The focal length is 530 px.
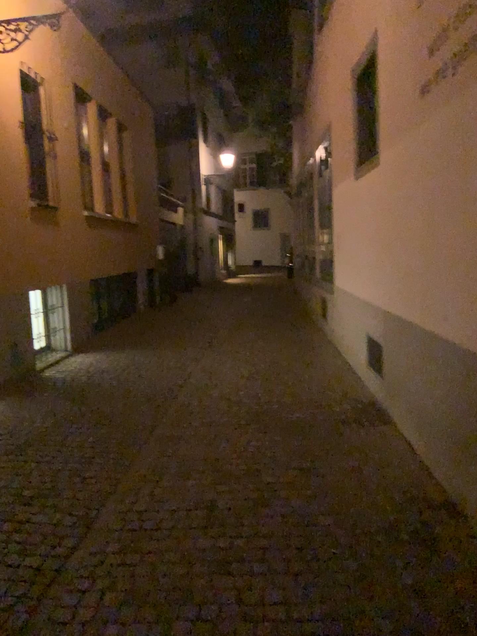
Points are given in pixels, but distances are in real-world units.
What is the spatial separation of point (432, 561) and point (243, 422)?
7.66 feet

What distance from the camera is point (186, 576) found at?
2484mm

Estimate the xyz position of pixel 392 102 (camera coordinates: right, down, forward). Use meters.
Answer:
(1.18, -1.59, 4.00)

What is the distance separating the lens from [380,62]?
4344mm

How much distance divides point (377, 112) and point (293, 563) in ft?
11.8

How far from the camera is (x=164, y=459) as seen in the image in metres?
3.88

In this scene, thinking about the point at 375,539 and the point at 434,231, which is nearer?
the point at 375,539

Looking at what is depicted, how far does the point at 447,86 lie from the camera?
2.90 meters

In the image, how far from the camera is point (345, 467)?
11.5ft

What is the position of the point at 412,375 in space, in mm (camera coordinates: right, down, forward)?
(1297, 475, 3898)

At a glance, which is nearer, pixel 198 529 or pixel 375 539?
pixel 375 539

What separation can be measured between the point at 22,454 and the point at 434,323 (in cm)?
313

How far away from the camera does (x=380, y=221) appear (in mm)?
4625

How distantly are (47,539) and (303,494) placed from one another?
4.84 feet

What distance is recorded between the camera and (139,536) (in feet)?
9.36

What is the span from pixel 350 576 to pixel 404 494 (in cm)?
87

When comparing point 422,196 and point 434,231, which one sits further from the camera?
point 422,196

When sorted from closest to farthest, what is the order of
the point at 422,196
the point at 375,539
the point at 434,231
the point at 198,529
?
the point at 375,539 < the point at 198,529 < the point at 434,231 < the point at 422,196

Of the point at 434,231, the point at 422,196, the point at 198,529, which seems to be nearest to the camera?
the point at 198,529

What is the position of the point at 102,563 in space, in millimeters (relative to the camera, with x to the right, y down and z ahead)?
(-675, 1259, 2619)

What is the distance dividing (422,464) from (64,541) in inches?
89.4

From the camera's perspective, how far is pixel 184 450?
4.05 m

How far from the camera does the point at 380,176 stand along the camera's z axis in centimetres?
447
